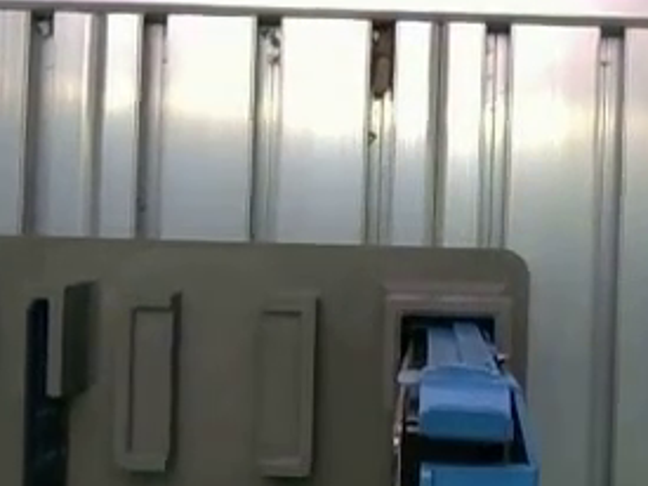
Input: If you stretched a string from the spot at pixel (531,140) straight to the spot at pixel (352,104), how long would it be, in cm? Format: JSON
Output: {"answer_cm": 6.4}
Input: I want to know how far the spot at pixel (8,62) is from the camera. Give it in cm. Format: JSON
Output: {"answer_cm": 33.8}
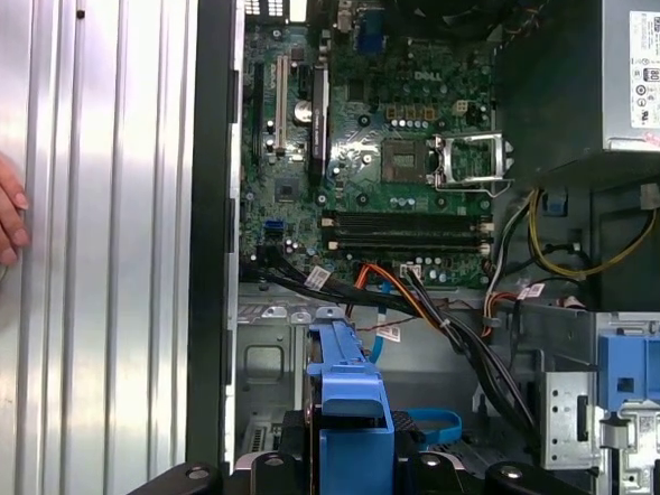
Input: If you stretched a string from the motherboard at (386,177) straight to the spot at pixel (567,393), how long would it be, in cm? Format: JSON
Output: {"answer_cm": 23.4}
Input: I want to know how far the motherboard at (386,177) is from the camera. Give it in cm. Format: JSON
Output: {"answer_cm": 42.2}
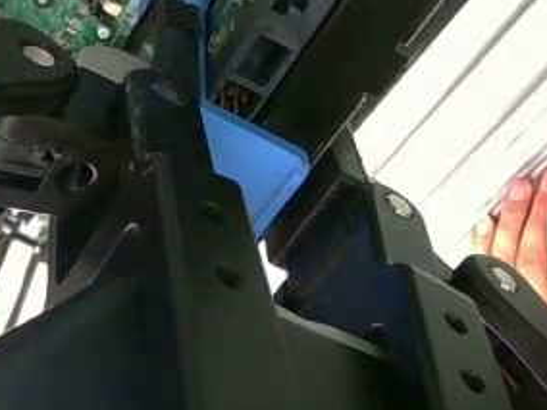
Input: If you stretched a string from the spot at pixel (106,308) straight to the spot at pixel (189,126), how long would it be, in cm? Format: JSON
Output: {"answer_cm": 3.9}
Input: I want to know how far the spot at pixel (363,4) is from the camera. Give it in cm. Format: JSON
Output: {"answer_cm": 11.7}
